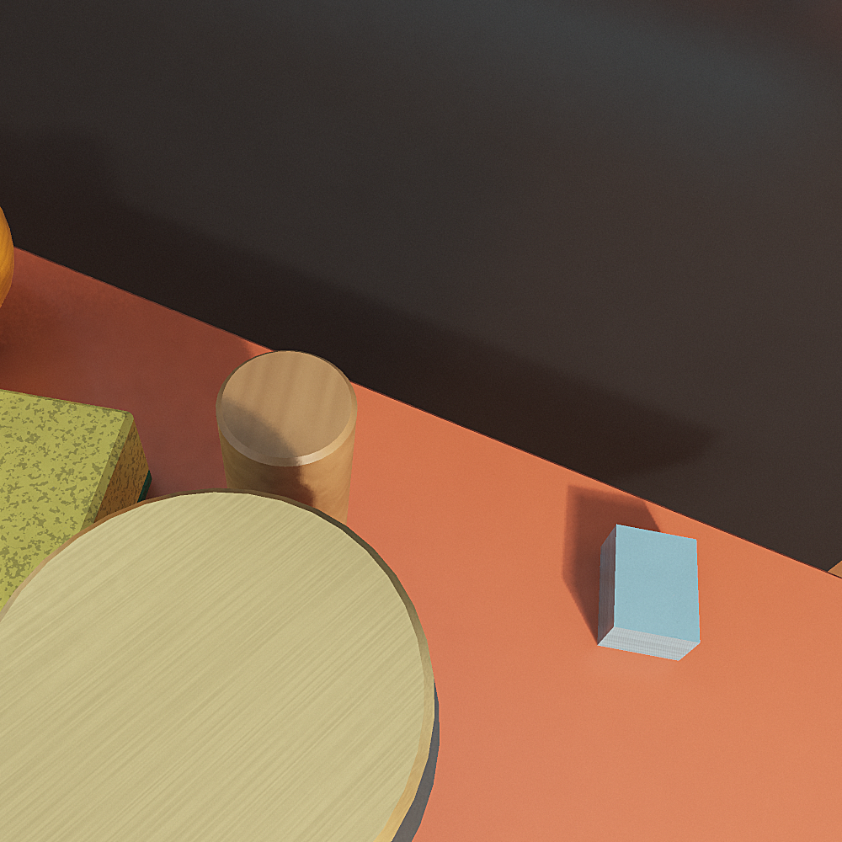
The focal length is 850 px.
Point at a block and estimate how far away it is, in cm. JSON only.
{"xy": [648, 593], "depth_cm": 26.6}
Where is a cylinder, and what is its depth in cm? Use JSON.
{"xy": [290, 429], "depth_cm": 20.1}
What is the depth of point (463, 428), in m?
0.313
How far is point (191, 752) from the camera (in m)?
0.133
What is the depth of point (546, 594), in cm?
28.1
